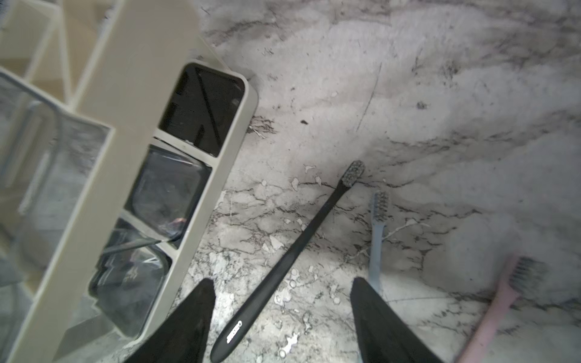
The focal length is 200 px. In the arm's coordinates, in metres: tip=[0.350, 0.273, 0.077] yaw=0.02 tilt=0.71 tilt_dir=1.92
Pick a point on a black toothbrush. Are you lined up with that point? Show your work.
Black toothbrush: pixel (292, 251)
Where the gripper would land if lowered straight down: (306, 263)
Error right in the picture ~ -0.010 m
Error up in the picture ~ 0.008 m
Picture right, in the arm's axes = (cos(yaw), sin(yaw)) = (cos(0.02), sin(0.02)) = (1.000, 0.020)
Picture up, in the arm's axes = (-sin(yaw), cos(yaw)) = (-0.020, 1.000)
Move = error right * picture right + error up * picture up = -0.010 * (1.000, 0.020) + 0.008 * (-0.020, 1.000) = (-0.010, 0.008) m
Target = tip + move = (0.350, 0.273) + (-0.010, 0.008) = (0.340, 0.281) m
Distance to move = sqrt((-0.010)**2 + 0.008**2) = 0.013 m
Lined up (within 0.02 m)? 0.013 < 0.02, so yes
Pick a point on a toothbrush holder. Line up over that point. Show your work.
Toothbrush holder: pixel (141, 62)
Where the gripper would land if lowered straight down: (306, 263)
Error right in the picture ~ -0.059 m
Error up in the picture ~ 0.098 m
Picture right, in the arm's axes = (cos(yaw), sin(yaw)) = (cos(0.02), sin(0.02)) = (1.000, 0.020)
Picture up, in the arm's axes = (-sin(yaw), cos(yaw)) = (-0.020, 1.000)
Move = error right * picture right + error up * picture up = -0.059 * (1.000, 0.020) + 0.098 * (-0.020, 1.000) = (-0.061, 0.097) m
Target = tip + move = (0.350, 0.273) + (-0.061, 0.097) = (0.289, 0.370) m
Distance to move = sqrt((-0.061)**2 + 0.097**2) = 0.115 m
Lined up already (within 0.02 m)? 0.115 >= 0.02, so no
